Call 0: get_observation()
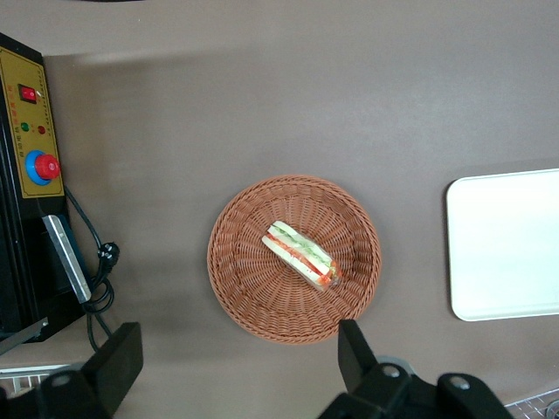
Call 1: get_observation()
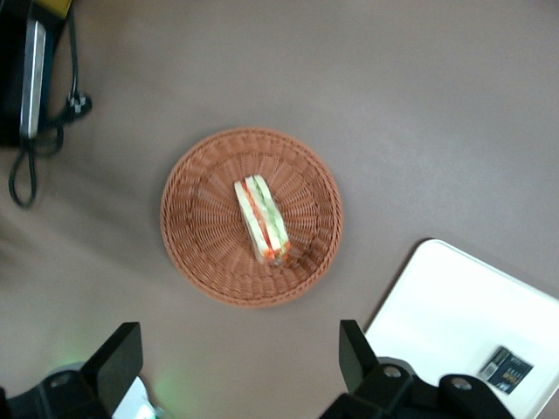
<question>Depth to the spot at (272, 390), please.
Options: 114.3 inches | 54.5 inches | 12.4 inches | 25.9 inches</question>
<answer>25.9 inches</answer>
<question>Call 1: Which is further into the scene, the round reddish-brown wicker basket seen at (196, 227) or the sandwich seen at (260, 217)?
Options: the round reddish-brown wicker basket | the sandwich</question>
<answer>the round reddish-brown wicker basket</answer>
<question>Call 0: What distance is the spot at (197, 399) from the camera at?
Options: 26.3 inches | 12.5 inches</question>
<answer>26.3 inches</answer>
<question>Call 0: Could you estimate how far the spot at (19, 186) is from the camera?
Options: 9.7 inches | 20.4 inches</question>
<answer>20.4 inches</answer>
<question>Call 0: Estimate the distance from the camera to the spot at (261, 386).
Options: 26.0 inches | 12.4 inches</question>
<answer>26.0 inches</answer>
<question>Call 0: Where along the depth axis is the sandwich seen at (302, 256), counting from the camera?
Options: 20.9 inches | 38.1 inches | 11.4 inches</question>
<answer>20.9 inches</answer>
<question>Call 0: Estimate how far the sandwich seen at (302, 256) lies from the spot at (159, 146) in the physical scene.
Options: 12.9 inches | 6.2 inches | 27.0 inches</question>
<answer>12.9 inches</answer>
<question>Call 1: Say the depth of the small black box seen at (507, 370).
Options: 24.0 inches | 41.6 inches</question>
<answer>24.0 inches</answer>
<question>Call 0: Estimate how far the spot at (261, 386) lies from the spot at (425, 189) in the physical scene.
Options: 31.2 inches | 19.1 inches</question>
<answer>19.1 inches</answer>
